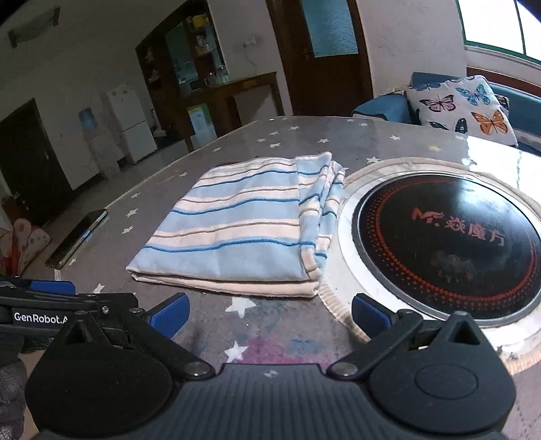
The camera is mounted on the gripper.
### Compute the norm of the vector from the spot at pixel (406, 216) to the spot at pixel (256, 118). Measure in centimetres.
roughly 276.1 centimetres

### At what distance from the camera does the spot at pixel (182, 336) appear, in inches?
It's 7.1 inches away.

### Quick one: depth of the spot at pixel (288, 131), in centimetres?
Depth: 54.7 centimetres.

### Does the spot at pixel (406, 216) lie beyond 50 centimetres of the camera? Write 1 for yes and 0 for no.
0

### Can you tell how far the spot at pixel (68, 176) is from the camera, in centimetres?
About 312.1 centimetres from the camera.

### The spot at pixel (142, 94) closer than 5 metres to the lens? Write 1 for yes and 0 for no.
1

